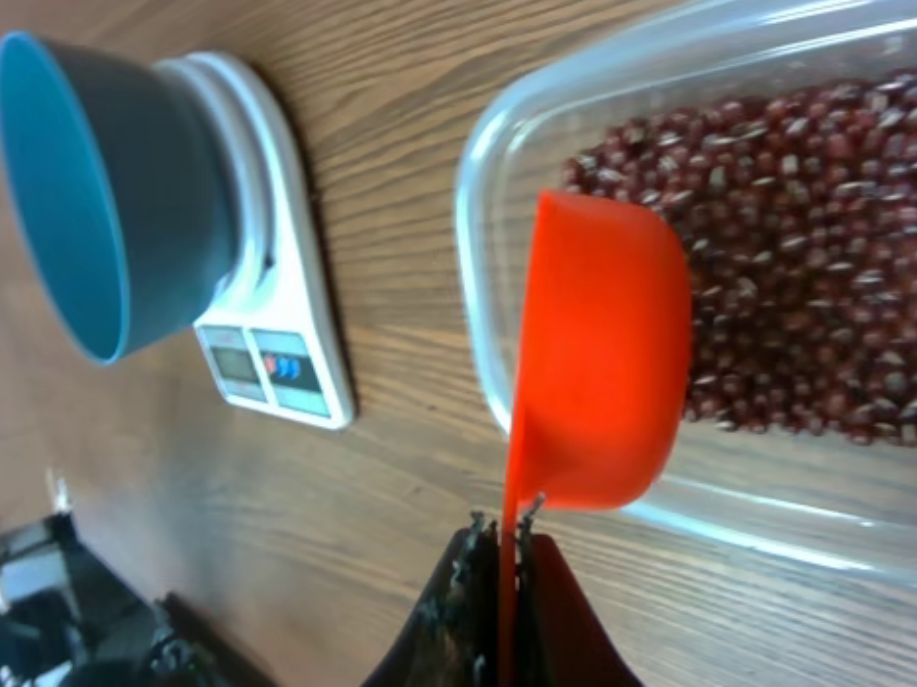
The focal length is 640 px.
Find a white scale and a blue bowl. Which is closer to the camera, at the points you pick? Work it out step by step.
White scale: pixel (265, 327), depth ≈ 38.0 cm
Blue bowl: pixel (114, 169), depth ≈ 27.0 cm
Compare the depths: 27.0 < 38.0
Answer: blue bowl
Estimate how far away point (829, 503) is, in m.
0.207
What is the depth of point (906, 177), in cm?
15.1
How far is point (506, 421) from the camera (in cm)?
18.7
